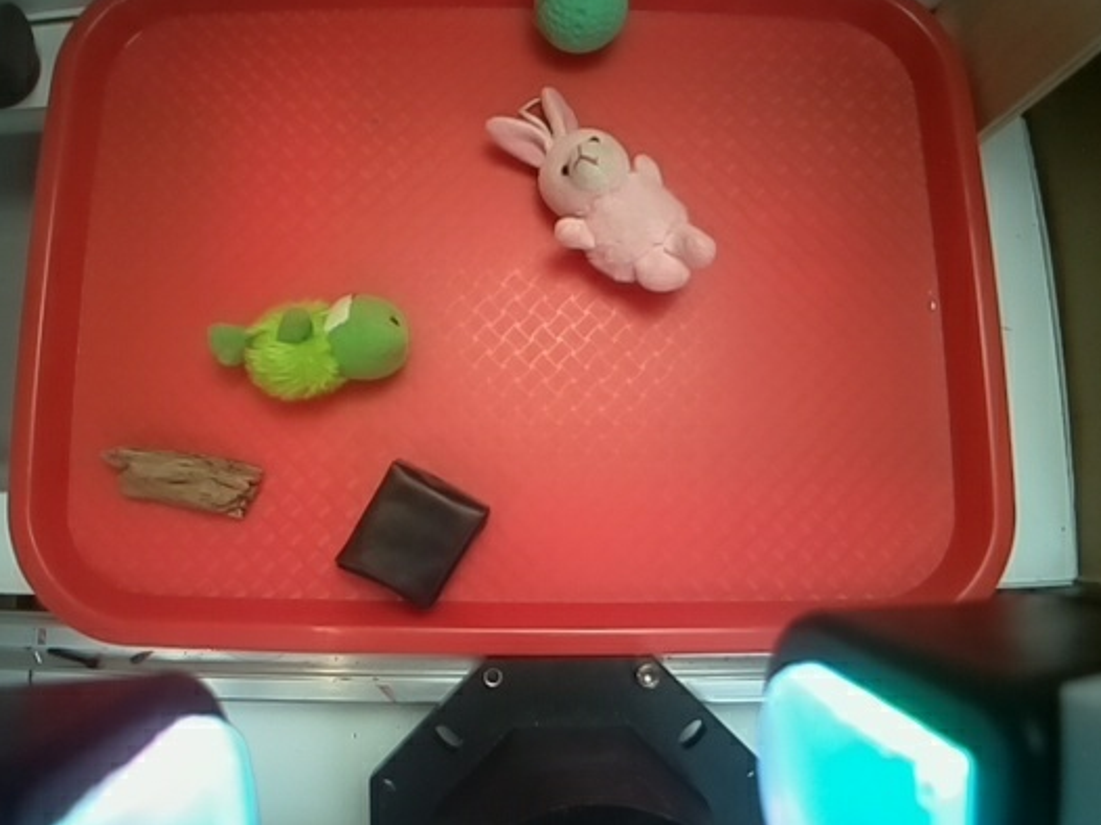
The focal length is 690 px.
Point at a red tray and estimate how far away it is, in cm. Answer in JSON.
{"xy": [503, 604], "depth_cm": 27.4}
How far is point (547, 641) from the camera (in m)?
0.26
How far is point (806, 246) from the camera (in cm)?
29.1
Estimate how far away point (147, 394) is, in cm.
28.2
